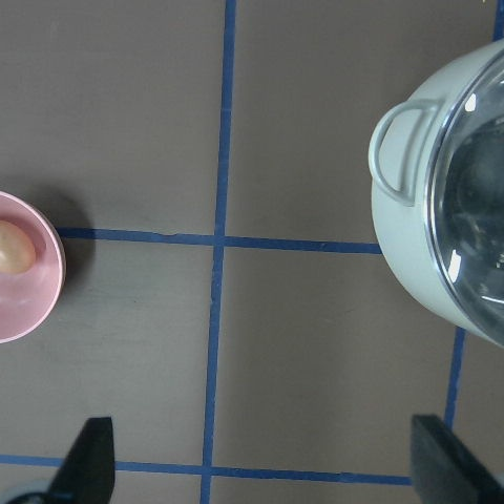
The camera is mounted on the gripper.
Say someone nudges the lid straight toward the middle of the picture. Would it slide right or left? -> left
Were the lid exchanged with an item placed at the very middle of the picture, in which direction, left or right, would the item be carried? -> right
Which way should a virtual pan shift the view, right or left, so that the egg at (2,244) drifts toward the edge? -> right
